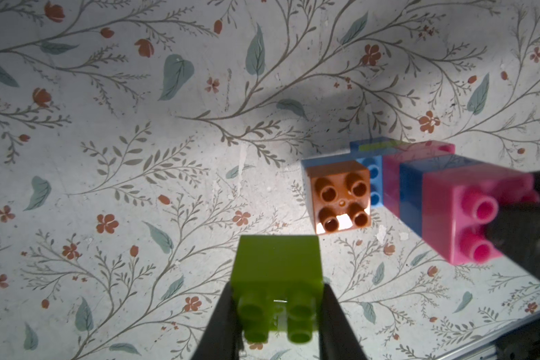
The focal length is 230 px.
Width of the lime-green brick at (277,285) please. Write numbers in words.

Thirty millimetres

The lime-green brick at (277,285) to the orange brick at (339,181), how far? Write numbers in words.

Fifty-eight millimetres

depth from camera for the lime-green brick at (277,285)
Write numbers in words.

Seventy-six millimetres

